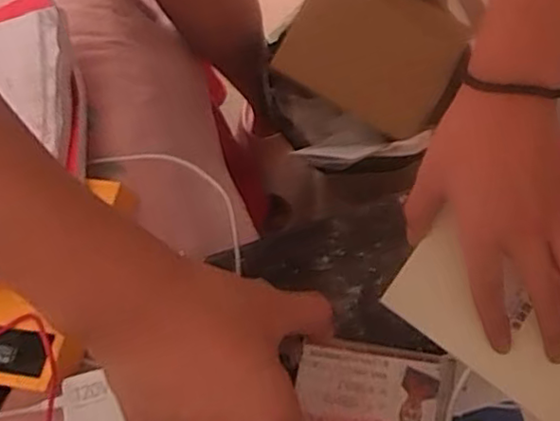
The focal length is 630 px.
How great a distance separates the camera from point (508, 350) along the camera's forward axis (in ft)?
1.251

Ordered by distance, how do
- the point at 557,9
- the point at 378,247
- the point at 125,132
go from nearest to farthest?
the point at 557,9 → the point at 378,247 → the point at 125,132

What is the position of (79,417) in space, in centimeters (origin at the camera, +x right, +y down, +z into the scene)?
(-12.1, 12.6, 44.2)

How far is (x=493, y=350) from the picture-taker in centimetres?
38.7

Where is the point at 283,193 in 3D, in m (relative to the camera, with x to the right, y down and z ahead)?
(0.010, -0.027, 0.936)

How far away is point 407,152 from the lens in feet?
2.239

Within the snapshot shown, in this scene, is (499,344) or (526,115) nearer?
(526,115)

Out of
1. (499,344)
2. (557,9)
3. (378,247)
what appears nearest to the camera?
(557,9)

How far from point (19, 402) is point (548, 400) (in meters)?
0.357

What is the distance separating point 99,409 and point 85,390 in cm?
1.5

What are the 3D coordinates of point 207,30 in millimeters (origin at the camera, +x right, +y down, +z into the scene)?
(-78, -200, 697)

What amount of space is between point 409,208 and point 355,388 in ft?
0.357

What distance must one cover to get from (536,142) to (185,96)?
0.407 meters

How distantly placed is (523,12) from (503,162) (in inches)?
3.15

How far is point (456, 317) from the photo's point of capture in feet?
1.300

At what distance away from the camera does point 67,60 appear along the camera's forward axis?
517mm

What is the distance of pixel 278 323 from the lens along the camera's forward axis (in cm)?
32.1

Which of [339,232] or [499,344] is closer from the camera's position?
[499,344]

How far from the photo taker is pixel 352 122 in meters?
0.765

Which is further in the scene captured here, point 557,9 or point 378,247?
point 378,247

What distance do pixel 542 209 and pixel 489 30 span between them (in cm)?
10.3

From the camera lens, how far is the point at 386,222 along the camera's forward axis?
47.9 centimetres

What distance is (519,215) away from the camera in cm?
33.4
